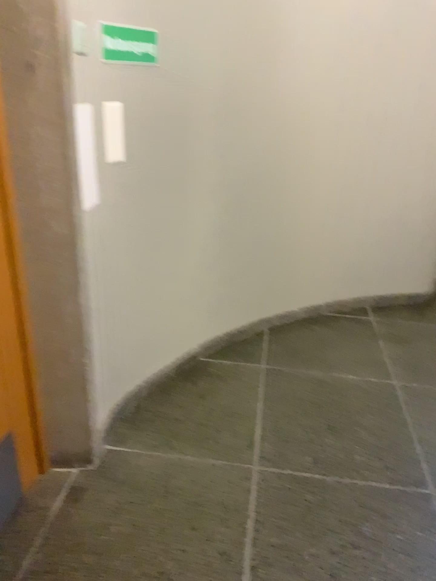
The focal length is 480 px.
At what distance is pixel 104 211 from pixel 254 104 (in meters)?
1.02

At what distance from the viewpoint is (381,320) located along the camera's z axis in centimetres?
314

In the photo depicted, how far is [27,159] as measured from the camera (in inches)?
54.5

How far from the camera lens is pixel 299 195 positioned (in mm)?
2760

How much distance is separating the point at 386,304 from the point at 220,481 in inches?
78.9

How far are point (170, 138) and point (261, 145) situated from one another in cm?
62

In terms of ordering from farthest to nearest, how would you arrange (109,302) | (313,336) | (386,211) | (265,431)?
(386,211) → (313,336) → (265,431) → (109,302)

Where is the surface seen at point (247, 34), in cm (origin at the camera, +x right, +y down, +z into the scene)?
(14, -113, 217)

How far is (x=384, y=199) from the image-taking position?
3.06 m

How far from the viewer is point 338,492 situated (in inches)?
70.5

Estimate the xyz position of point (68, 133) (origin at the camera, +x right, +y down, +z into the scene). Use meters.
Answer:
(-0.43, -0.43, 1.39)

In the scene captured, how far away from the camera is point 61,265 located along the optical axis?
1.52 metres

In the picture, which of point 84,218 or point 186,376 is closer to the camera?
point 84,218

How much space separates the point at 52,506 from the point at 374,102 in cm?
258

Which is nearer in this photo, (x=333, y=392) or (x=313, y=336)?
(x=333, y=392)

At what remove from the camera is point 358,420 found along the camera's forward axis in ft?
7.17

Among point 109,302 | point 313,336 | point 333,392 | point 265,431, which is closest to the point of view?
point 109,302

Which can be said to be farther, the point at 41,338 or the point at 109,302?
the point at 109,302

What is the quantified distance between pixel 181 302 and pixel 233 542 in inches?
45.2

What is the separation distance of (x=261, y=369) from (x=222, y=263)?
0.60 m

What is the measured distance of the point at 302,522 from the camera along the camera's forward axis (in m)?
1.66

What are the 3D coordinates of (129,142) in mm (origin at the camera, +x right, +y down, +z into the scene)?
(-334, -537, 1829)

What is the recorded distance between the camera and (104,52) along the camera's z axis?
1604 millimetres
